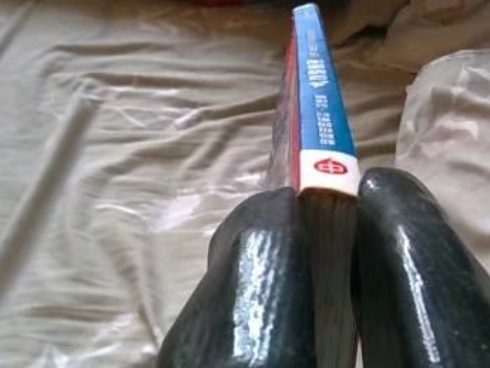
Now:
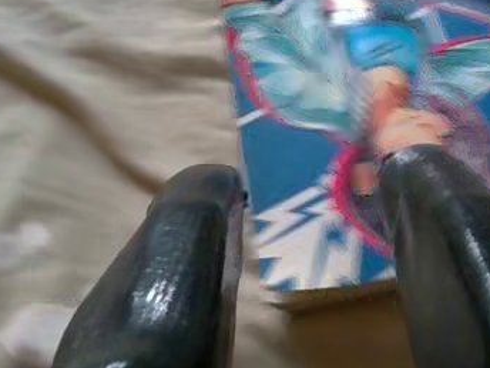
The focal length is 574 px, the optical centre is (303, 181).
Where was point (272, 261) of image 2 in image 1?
out of view
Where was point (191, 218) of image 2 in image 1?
on the gripper
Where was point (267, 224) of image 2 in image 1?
out of view
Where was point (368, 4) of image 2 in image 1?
out of view
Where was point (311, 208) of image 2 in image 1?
out of view
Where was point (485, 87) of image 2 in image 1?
out of view
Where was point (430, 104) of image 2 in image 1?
out of view
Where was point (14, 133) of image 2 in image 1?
out of view
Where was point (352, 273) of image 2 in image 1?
out of view
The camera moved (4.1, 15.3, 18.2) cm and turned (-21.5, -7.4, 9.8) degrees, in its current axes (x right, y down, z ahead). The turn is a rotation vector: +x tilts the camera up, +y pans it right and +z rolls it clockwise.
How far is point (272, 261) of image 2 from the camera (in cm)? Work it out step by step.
Same point in image 1: out of view, so can't triangulate
Depth by eye: about 17.8 cm
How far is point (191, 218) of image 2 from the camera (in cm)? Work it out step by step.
Same point in image 1: it moves with the camera, so can't triangulate
Depth by eye: about 7.3 cm
